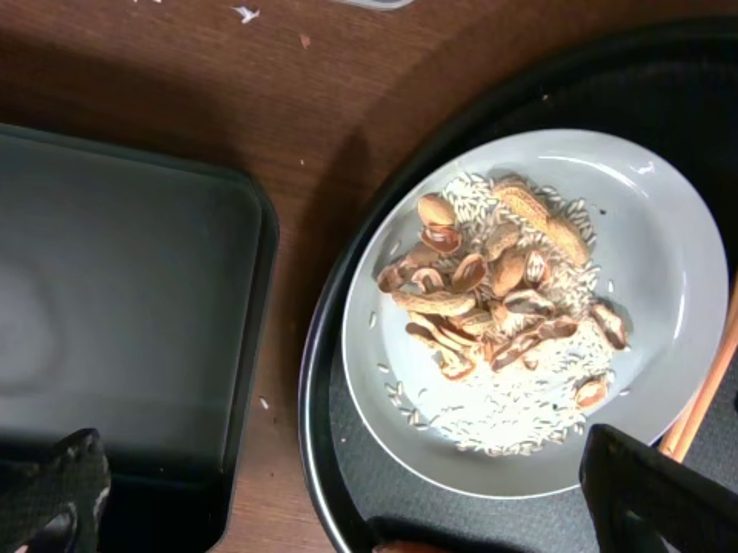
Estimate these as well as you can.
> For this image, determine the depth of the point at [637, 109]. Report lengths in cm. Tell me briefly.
Somewhere near 23.5 cm.
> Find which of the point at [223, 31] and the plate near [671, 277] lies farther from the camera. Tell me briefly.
The plate near [671, 277], by depth.
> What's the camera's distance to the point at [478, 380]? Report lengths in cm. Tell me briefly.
I'd estimate 25.8 cm.
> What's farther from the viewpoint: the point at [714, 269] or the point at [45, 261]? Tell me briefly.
The point at [714, 269] is the farther one.
